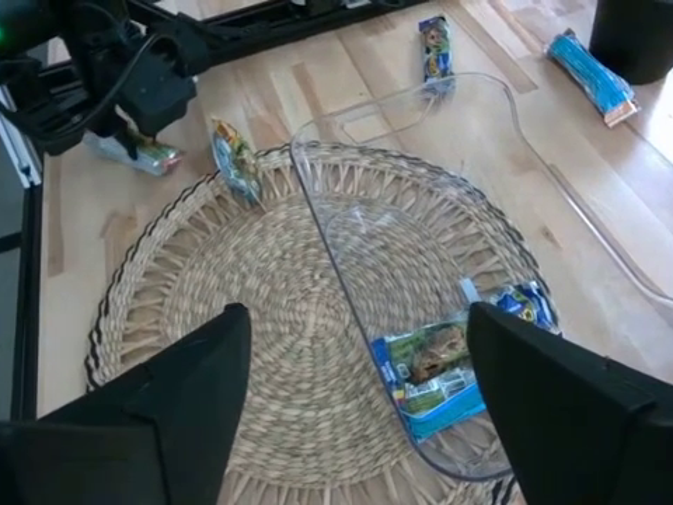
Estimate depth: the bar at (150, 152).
46.3 centimeters
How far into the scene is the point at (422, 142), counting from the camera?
46.7 centimeters
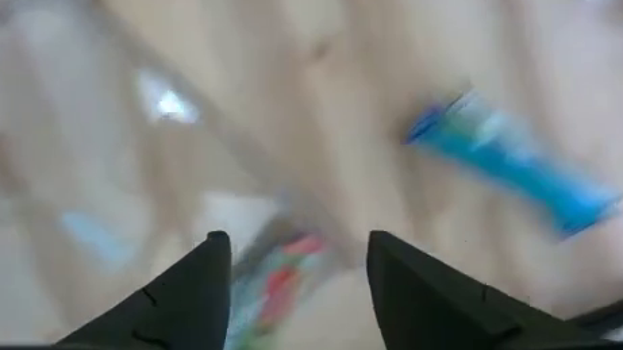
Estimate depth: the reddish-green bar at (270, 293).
25.7 centimeters
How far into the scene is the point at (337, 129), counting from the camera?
24.9 centimeters
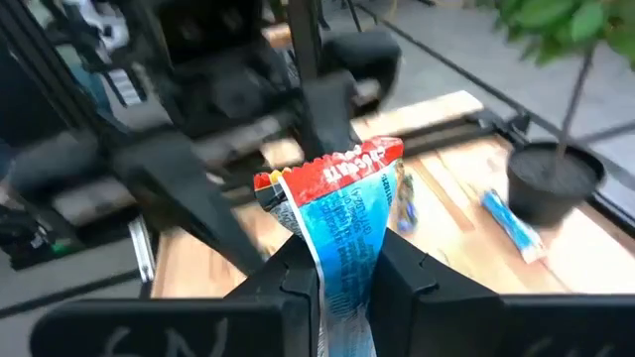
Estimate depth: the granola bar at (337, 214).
7.5 centimeters
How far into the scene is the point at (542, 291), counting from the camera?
43.1 centimeters
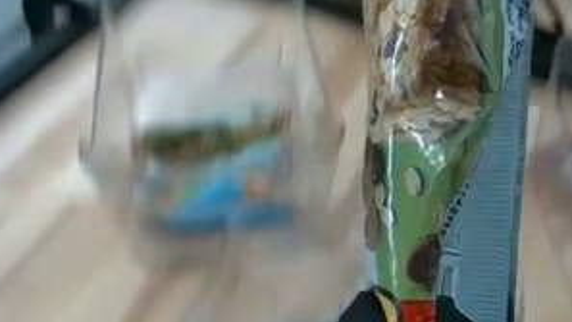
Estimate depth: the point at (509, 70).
10.4 centimeters
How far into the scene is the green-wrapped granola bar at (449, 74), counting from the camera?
10.0 centimeters
